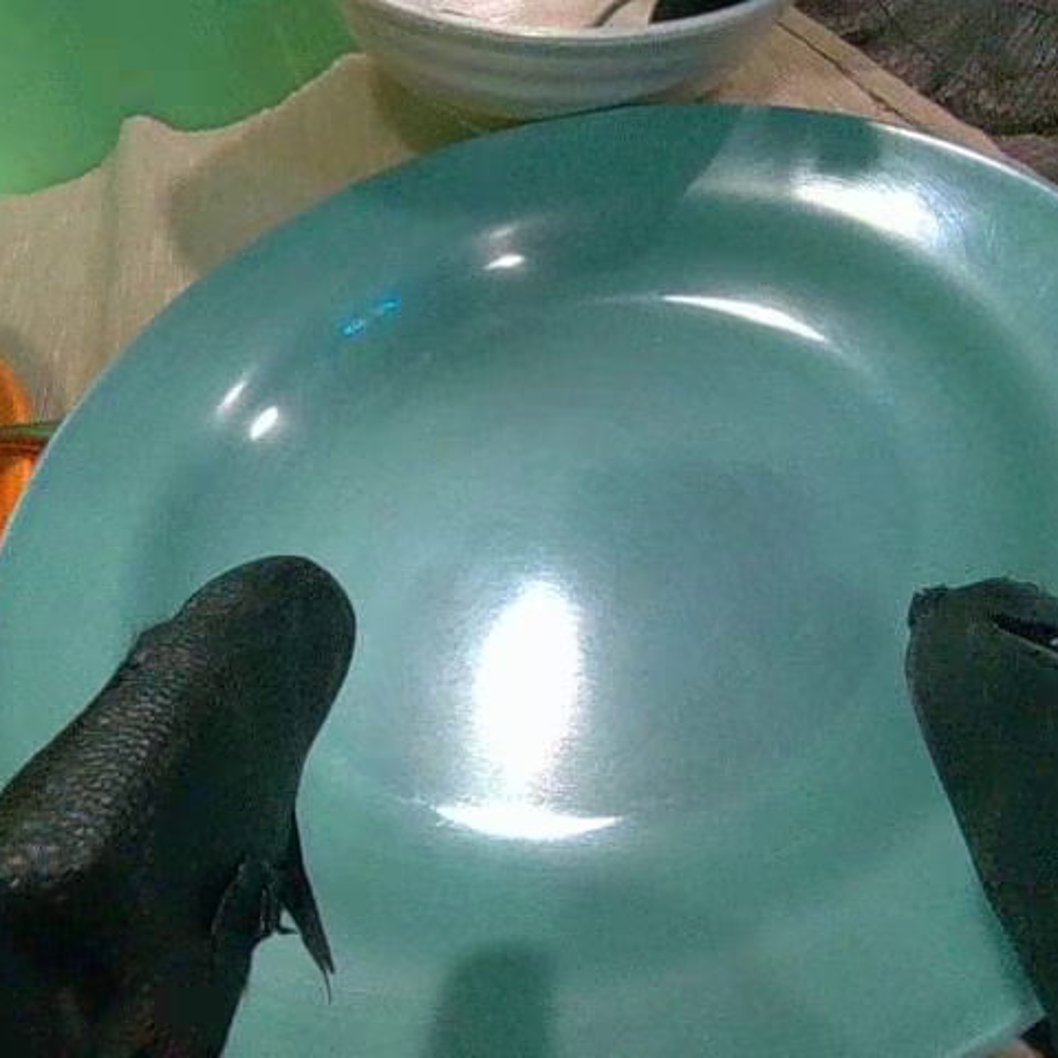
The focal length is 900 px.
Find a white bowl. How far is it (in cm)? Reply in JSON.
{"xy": [494, 71], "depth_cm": 20.2}
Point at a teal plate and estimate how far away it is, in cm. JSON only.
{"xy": [633, 402], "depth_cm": 19.4}
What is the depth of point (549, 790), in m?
0.148
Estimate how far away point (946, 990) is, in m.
0.106
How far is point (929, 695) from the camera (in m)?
0.096
